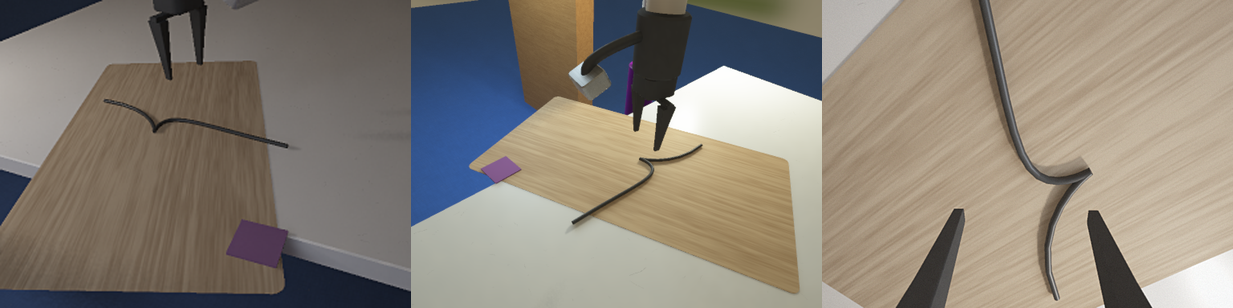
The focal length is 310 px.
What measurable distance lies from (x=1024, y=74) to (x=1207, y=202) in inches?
6.94

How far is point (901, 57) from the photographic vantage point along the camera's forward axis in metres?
0.196

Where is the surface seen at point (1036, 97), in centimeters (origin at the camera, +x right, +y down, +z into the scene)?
(0.6, -3.8, 20.6)

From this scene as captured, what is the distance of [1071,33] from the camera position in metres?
0.186

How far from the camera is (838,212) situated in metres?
0.261

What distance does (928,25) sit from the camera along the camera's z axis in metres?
0.186

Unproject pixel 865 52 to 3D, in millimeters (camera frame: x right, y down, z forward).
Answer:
(-104, -65, 195)

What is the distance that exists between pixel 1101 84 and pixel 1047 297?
0.714ft

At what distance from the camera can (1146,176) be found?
23.4cm

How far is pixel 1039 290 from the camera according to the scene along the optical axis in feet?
0.988

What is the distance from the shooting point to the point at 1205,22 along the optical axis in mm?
181

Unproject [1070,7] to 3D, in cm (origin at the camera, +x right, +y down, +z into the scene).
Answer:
(2.5, -8.6, 17.9)

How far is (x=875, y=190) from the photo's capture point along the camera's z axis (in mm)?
248

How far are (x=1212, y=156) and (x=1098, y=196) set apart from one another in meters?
0.087

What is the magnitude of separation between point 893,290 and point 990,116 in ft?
0.719

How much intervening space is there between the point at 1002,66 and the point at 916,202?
0.446 feet

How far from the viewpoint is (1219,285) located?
290 mm

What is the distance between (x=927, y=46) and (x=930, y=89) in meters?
0.027
